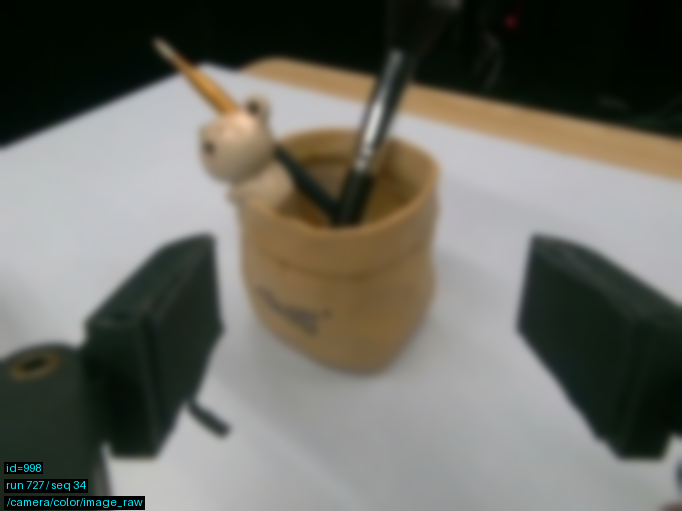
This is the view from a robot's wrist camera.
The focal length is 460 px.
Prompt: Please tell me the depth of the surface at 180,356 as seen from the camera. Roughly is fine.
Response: About 8 cm

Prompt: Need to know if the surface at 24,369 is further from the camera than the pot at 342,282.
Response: Nope

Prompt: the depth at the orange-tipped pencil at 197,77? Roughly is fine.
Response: About 17 cm

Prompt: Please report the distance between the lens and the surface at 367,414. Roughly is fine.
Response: About 18 cm

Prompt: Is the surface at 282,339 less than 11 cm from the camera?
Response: Nope

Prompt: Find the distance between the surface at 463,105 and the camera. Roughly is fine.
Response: About 43 cm

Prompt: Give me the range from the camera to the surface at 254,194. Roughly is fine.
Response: About 16 cm

